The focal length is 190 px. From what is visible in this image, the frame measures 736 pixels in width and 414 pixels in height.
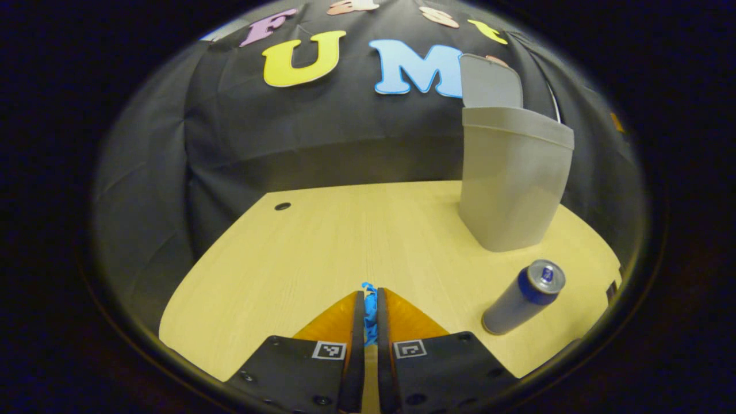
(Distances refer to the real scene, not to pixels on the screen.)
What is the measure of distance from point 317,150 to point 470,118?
547 mm

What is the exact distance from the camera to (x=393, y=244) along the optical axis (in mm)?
382

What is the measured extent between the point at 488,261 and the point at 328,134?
0.672m

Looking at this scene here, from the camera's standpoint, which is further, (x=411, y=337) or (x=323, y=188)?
(x=323, y=188)

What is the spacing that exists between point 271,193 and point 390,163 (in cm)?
52.8

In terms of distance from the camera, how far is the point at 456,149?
665 mm

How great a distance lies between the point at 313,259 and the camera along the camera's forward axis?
1.160 feet

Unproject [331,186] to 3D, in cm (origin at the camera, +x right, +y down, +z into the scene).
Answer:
(-14.6, -12.4, 73.8)

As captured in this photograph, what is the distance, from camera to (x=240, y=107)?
1.653ft

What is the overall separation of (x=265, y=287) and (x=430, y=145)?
2.461 ft

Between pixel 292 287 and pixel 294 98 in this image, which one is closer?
pixel 292 287

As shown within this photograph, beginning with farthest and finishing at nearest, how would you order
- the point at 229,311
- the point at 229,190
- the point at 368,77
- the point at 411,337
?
the point at 229,190 > the point at 368,77 > the point at 229,311 > the point at 411,337

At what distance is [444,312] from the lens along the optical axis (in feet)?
0.708

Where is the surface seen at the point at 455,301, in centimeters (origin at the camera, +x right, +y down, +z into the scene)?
(13.8, 15.5, 23.1)

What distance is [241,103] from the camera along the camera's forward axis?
49.6 centimetres

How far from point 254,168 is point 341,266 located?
0.636m

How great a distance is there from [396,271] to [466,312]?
0.150 m

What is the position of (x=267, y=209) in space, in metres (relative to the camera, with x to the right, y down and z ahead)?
(-0.358, -0.017, 0.590)

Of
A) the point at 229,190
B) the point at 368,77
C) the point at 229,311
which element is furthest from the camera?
the point at 229,190

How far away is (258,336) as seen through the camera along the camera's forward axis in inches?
7.25

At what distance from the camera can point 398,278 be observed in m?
0.292

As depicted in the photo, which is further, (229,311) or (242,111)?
(242,111)

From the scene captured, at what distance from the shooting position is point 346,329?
8.0 centimetres
